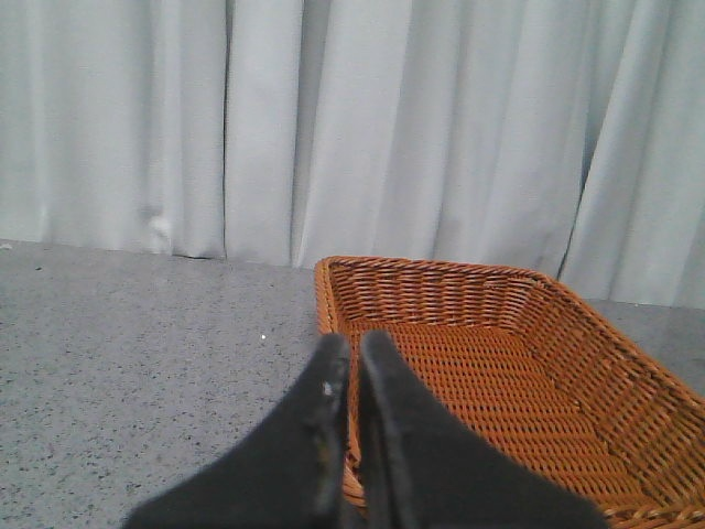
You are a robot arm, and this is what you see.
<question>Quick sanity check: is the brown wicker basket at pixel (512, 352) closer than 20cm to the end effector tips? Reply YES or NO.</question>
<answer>NO</answer>
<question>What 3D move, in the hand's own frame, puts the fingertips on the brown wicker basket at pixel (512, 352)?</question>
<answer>15.1cm to the right / 19.7cm down / 33.2cm forward</answer>
